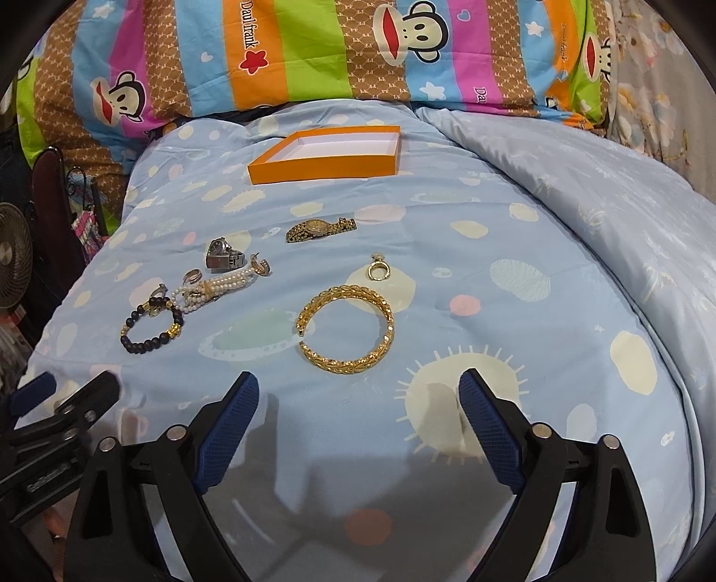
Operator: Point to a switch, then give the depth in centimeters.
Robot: Not in view
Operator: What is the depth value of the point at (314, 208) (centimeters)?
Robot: 27.4 centimeters
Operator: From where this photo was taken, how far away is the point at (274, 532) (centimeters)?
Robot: 8.6 centimeters
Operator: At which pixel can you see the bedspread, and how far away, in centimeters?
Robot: (559, 223), 23.2 centimeters
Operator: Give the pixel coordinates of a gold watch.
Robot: (320, 229)
